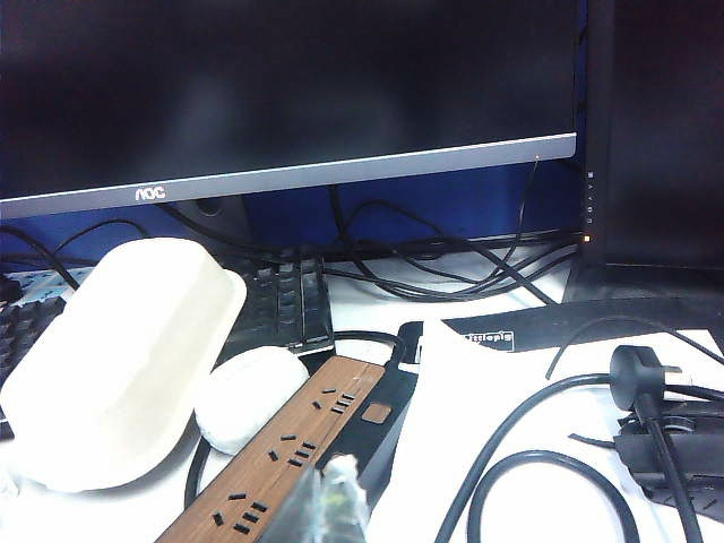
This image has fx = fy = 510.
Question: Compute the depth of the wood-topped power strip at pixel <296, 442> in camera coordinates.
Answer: 11.1 inches

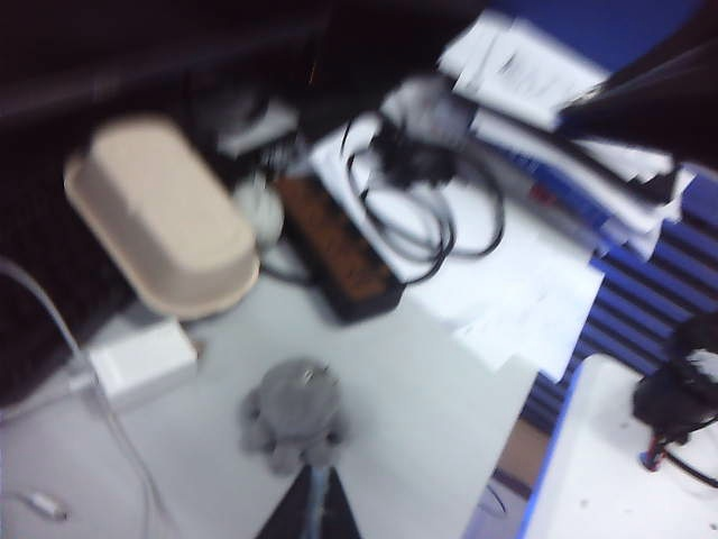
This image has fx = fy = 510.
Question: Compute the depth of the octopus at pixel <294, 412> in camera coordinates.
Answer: 14.8 inches

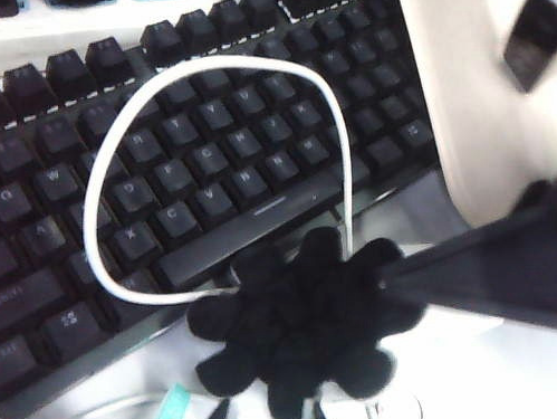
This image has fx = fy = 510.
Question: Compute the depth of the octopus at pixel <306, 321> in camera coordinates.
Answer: 8.0 inches

